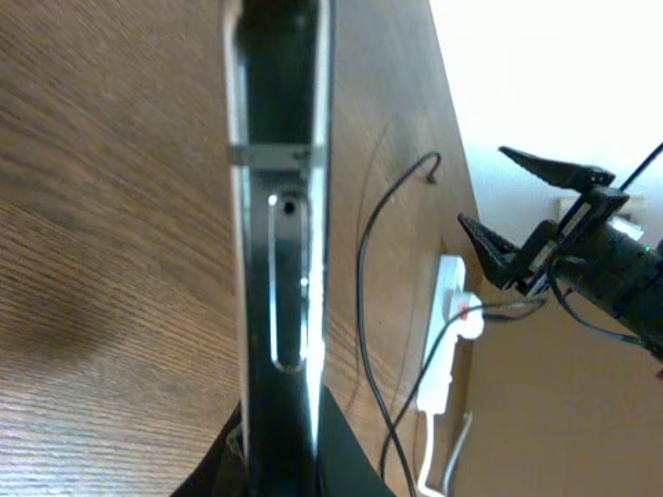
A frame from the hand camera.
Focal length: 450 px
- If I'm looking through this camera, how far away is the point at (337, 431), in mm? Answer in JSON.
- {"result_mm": 72}
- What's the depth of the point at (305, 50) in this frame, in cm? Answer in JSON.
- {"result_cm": 4.8}
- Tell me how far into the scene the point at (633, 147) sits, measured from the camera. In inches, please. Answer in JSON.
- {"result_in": 26.5}
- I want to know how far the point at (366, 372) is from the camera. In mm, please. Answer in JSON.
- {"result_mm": 396}
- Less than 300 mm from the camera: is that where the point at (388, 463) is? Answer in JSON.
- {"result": false}
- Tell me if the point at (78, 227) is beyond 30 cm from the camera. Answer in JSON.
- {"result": false}
